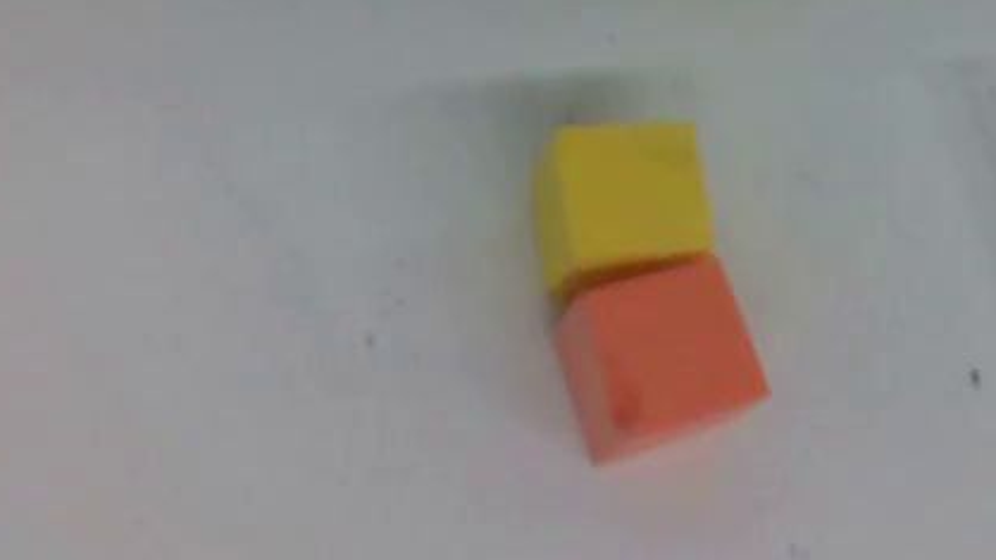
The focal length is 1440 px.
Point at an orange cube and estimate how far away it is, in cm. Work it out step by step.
Location: (658, 358)
Endpoints: (569, 384), (745, 326)
Apparent size = sqrt((745 - 569)^2 + (384 - 326)^2) = 185 px
Actual size ≈ 4.6 cm
Distance = focal length * actual size / apparent size = 1440 * 4.6 / 185 = 35.8 cm
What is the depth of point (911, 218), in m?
0.390
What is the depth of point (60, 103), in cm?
37.1
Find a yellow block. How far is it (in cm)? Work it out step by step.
Location: (623, 198)
Endpoints: (536, 216), (707, 197)
Apparent size = sqrt((707 - 536)^2 + (216 - 197)^2) = 172 px
Actual size ≈ 4.4 cm
Distance = focal length * actual size / apparent size = 1440 * 4.4 / 172 = 36.8 cm
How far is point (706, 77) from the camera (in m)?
0.406
